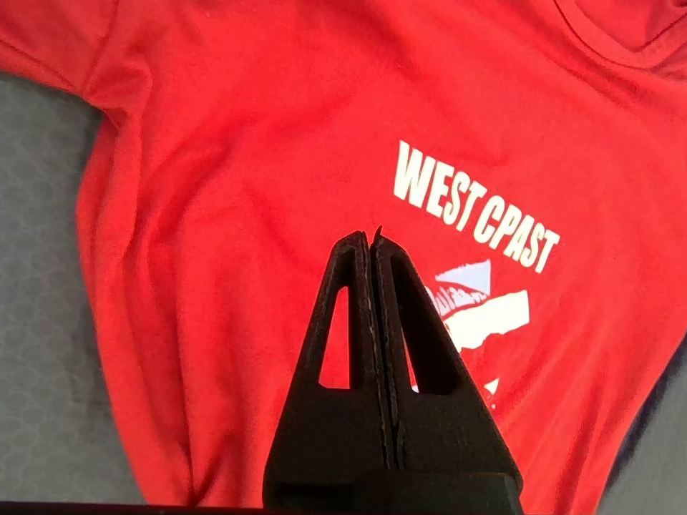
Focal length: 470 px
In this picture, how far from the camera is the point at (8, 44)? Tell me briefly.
Looks like 13.9 cm.
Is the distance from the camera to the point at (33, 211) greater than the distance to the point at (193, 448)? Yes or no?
no
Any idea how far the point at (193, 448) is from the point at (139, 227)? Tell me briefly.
About 9.3 cm, straight-line.
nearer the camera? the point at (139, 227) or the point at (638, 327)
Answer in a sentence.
Pretty sure it's the point at (139, 227).
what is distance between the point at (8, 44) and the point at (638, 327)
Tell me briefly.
39.1 cm
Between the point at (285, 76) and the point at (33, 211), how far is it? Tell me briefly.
Around 10.6 cm.
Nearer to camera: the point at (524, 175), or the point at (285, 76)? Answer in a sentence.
The point at (285, 76) is nearer.
